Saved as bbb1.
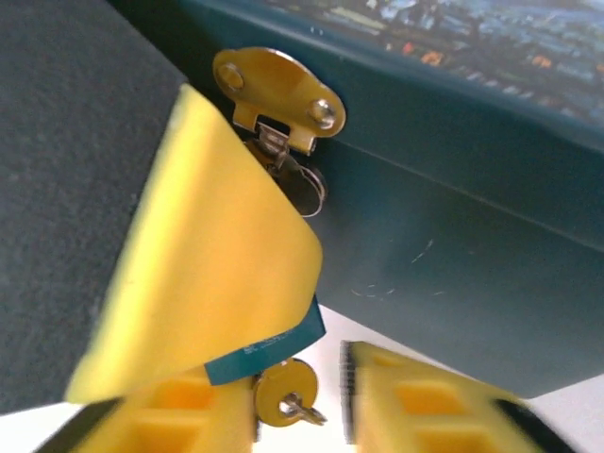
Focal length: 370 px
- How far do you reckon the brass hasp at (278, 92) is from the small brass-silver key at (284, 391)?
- Around 58 mm.
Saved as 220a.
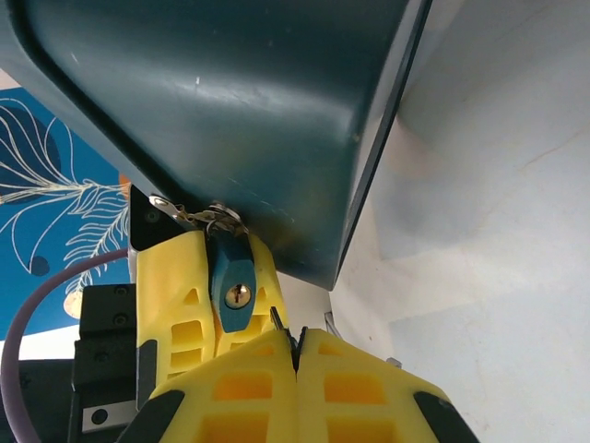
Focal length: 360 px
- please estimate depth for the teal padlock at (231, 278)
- Around 108 mm.
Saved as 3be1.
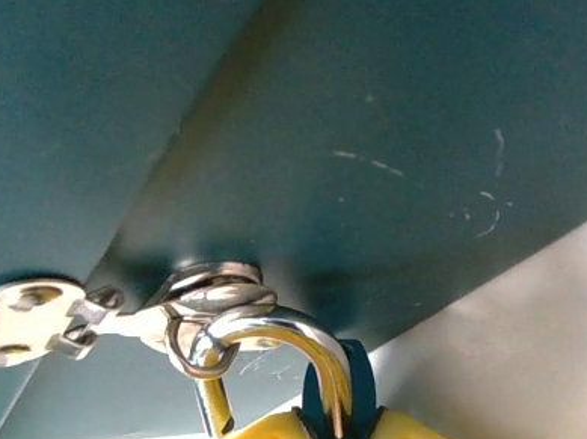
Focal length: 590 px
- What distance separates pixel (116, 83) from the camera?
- Around 51 mm.
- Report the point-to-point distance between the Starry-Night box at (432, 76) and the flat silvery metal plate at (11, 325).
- Around 59 mm.
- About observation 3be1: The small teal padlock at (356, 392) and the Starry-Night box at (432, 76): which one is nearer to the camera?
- The Starry-Night box.
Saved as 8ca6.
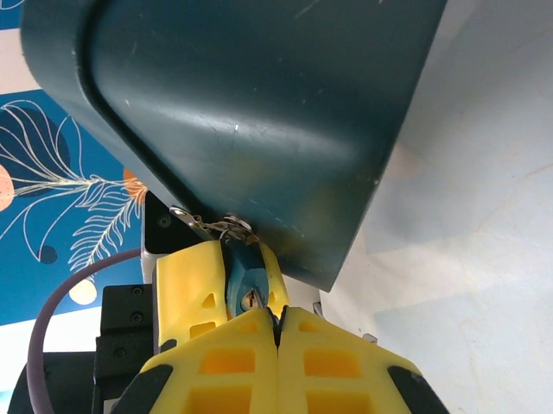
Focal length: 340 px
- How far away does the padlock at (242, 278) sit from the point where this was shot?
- Around 110 mm.
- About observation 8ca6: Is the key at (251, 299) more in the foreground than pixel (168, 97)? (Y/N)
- N.
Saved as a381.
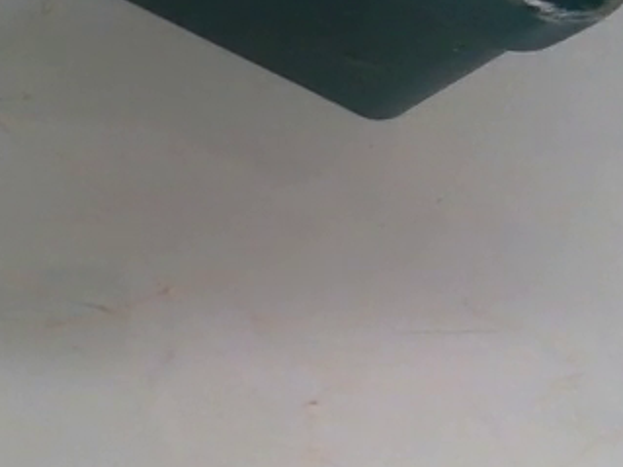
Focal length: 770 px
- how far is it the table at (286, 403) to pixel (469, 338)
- Around 49 mm.
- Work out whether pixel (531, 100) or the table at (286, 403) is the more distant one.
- Pixel (531, 100).
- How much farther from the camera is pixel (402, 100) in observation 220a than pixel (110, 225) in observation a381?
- 54 mm.
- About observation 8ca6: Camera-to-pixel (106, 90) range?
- Around 73 mm.
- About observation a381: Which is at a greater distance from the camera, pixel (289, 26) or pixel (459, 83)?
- Pixel (459, 83).
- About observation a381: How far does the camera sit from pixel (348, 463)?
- Around 176 mm.
